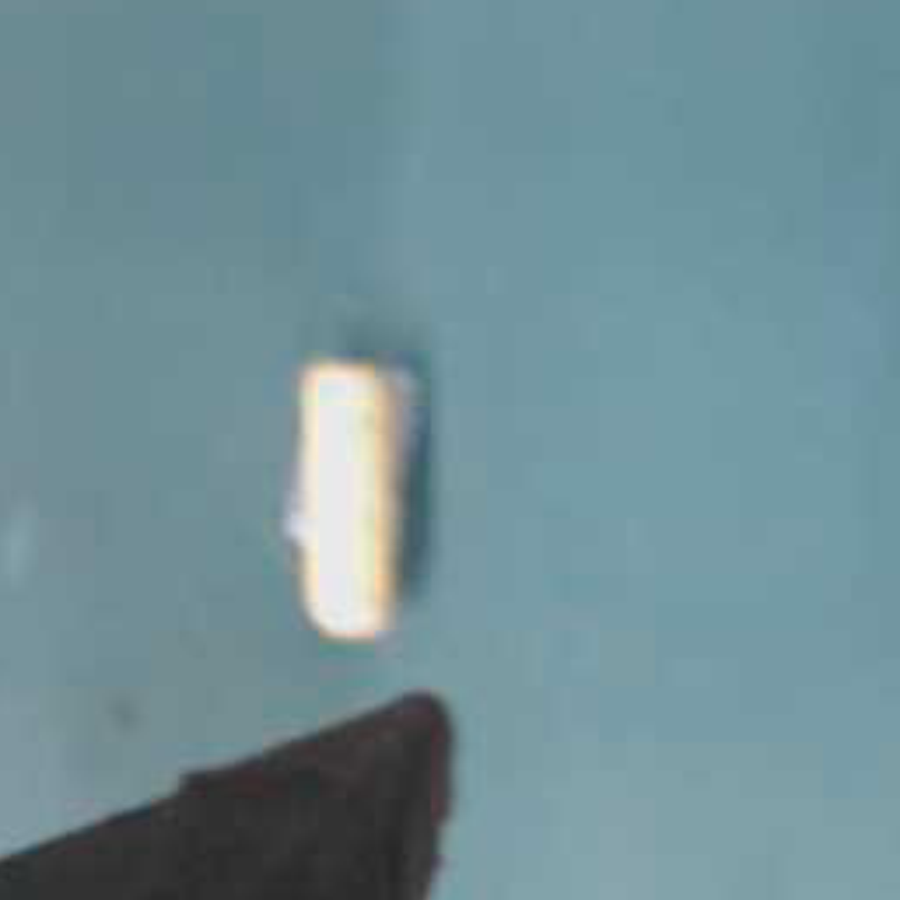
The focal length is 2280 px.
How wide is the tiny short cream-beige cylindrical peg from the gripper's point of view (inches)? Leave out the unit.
0.4
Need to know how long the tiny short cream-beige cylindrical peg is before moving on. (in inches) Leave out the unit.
1.1
